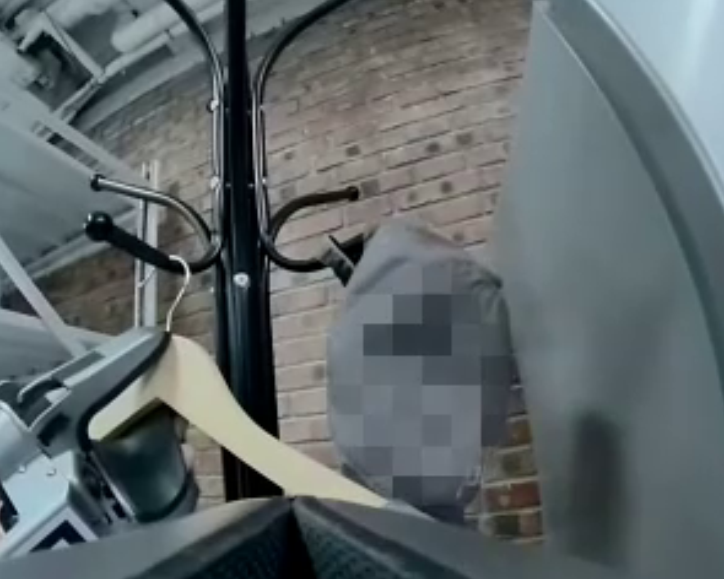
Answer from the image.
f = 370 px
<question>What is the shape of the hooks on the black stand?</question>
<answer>The hooks are curved, with rounded tips.</answer>
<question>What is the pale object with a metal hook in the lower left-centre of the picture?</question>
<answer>It is a clothes hanger.</answer>
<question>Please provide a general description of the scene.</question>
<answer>A black stand with curved hooks stands in front of a brick wall, with a pale hanger and a grey item hanging from it. A smooth grey surface occupies the right side, and white structures and pipes are visible at the upper left. Dark parts of what appears to be the gripper extend along the bottom edge.</answer>
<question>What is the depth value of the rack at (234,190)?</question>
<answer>In this image, the depth of the rack at (234,190) is roughly 314 millimeters.</answer>
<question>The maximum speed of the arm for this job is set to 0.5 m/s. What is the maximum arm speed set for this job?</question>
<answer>0.5 m/s</answer>
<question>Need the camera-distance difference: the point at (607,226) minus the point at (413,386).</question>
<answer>The depth gap between the point at (413,386) and the farther point at (607,226) is 36 millimeters.</answer>
